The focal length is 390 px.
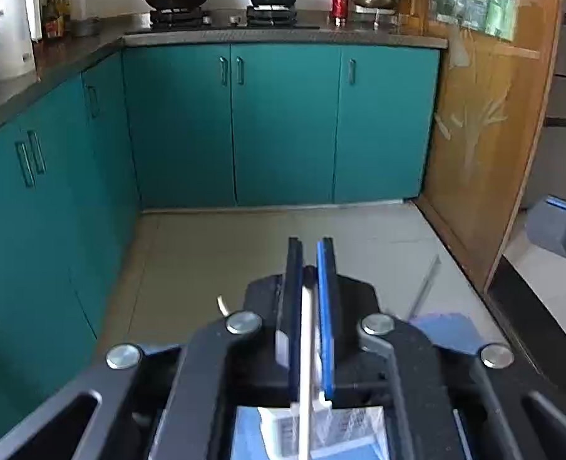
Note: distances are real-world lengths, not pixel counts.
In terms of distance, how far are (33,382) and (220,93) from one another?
1135 mm

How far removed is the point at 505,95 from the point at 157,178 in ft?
4.409

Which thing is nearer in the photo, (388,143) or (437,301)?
(437,301)

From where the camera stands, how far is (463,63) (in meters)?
1.223

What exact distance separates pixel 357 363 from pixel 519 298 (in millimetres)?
1431

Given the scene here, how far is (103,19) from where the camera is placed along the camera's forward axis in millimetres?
1491

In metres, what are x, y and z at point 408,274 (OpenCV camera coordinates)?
(0.456, 0.177, 1.369)

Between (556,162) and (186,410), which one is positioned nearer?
(186,410)

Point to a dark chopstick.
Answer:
(424, 286)

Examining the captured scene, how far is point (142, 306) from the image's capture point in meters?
1.199

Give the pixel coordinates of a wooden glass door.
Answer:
[483, 34]

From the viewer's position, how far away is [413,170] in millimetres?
1633

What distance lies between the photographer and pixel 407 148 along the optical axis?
1.561 meters

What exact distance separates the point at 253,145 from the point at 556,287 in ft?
4.420

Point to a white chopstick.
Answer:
(303, 398)

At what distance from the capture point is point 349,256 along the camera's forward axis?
4.768 feet

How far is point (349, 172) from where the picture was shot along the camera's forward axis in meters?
1.603

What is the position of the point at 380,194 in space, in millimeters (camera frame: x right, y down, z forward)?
(437, -153, 1691)

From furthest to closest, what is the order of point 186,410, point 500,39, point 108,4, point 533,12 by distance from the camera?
point 108,4 → point 500,39 → point 533,12 → point 186,410

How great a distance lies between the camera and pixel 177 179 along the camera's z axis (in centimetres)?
154.2

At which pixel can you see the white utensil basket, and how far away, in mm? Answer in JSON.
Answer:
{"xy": [288, 435], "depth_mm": 354}
